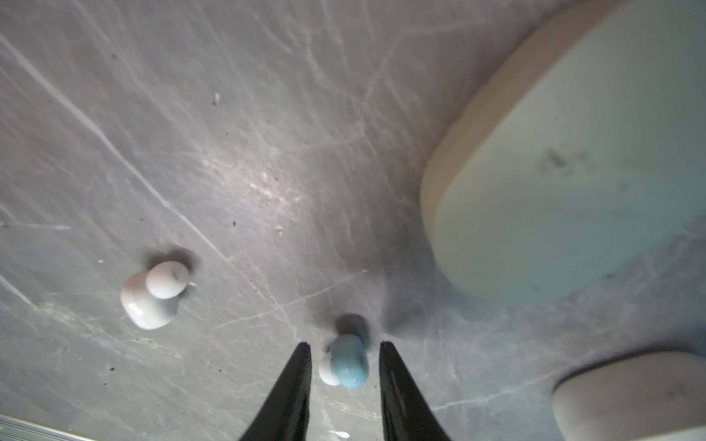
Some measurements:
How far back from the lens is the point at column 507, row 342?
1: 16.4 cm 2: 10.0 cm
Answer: 2
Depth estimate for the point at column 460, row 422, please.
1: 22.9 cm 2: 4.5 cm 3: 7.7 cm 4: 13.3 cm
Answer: 4
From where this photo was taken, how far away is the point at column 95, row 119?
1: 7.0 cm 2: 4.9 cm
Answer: 1
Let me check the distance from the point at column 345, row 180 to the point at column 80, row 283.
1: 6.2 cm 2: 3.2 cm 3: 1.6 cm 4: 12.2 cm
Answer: 4
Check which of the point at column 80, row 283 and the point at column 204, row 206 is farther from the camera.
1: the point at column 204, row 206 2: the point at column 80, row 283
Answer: 2
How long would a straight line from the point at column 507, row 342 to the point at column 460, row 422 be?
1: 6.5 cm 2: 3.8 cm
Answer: 1
